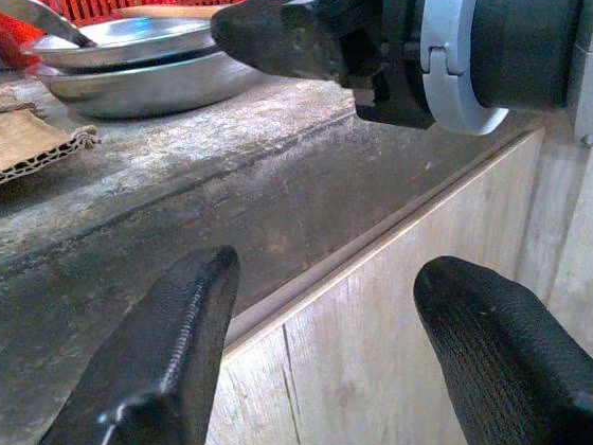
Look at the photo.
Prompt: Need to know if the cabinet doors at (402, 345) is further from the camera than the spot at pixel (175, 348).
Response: yes

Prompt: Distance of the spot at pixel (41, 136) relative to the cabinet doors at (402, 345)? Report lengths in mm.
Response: 283 mm

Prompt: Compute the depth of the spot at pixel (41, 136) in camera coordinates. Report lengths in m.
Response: 0.214 m

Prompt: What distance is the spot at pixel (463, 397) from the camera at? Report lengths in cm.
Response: 7.7 cm

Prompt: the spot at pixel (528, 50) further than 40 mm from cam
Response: yes

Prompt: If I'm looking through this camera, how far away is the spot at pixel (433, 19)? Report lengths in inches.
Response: 4.0 in

